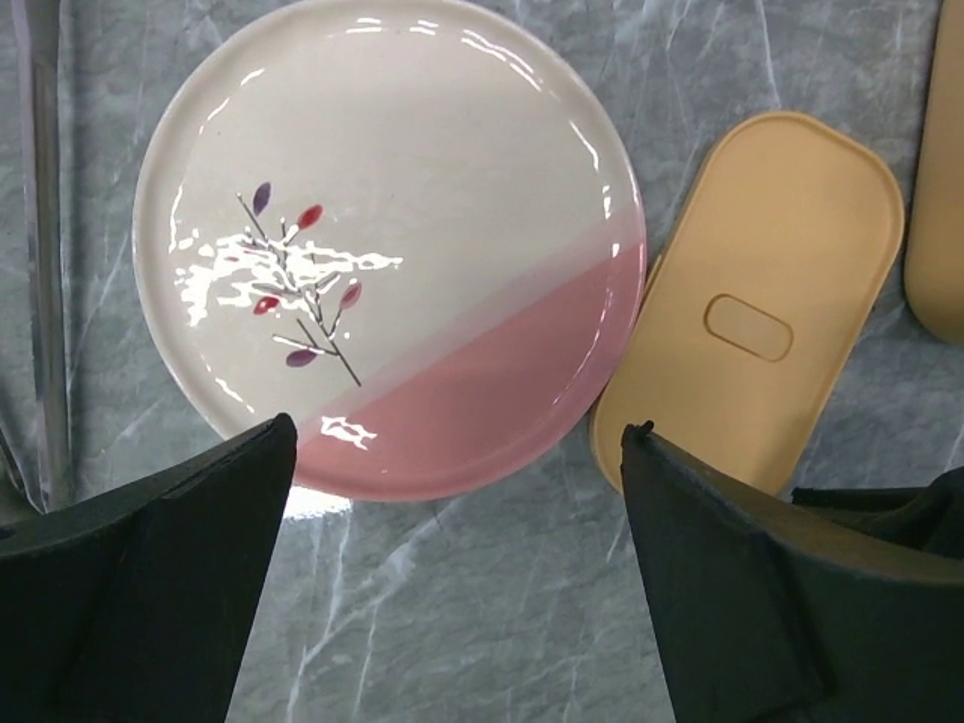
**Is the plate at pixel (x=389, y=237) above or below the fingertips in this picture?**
above

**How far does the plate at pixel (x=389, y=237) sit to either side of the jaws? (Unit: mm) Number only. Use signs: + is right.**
-34

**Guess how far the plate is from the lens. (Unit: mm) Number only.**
249

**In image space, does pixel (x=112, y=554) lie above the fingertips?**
no

